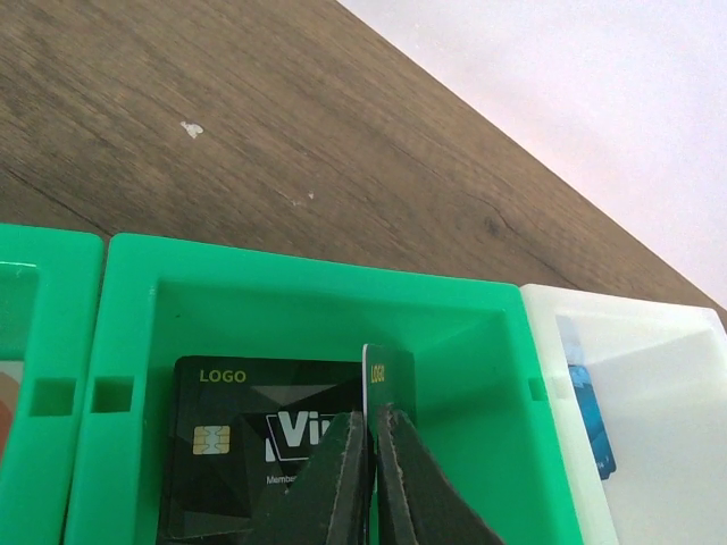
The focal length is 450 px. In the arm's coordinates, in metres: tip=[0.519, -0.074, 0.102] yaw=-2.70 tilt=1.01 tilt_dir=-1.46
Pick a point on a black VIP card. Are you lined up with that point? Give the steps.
Black VIP card: pixel (251, 419)
Where the gripper would land if lowered vertically: (281, 464)
Error right in the picture: about -0.012 m
Error up in the picture: about 0.014 m
Picture right, in the arm's axes = (cos(yaw), sin(yaw)) = (cos(-2.70), sin(-2.70)) = (-0.904, -0.427)
Picture up, in the arm's axes = (-sin(yaw), cos(yaw)) = (0.427, -0.904)
Move = error right * picture right + error up * picture up = -0.012 * (-0.904, -0.427) + 0.014 * (0.427, -0.904) = (0.017, -0.008) m
Target = tip + move = (0.519, -0.074) + (0.017, -0.008) = (0.536, -0.082) m
Length of the move = sqrt(0.017^2 + (-0.008)^2) = 0.019 m
Lined up (within 0.02 m)? 0.019 < 0.02, so yes
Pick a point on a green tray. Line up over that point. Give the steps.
Green tray: pixel (177, 298)
Where the gripper would land if lowered vertically: (281, 464)
Error right in the picture: about -0.044 m
Error up in the picture: about 0.032 m
Picture right, in the arm's axes = (cos(yaw), sin(yaw)) = (cos(-2.70), sin(-2.70)) = (-0.904, -0.427)
Picture up, in the arm's axes = (-sin(yaw), cos(yaw)) = (0.427, -0.904)
Move = error right * picture right + error up * picture up = -0.044 * (-0.904, -0.427) + 0.032 * (0.427, -0.904) = (0.053, -0.010) m
Target = tip + move = (0.519, -0.074) + (0.053, -0.010) = (0.572, -0.084) m
Length of the move = sqrt(0.053^2 + (-0.010)^2) = 0.054 m
Lined up before moving (within 0.02 m)? 0.054 >= 0.02, so no
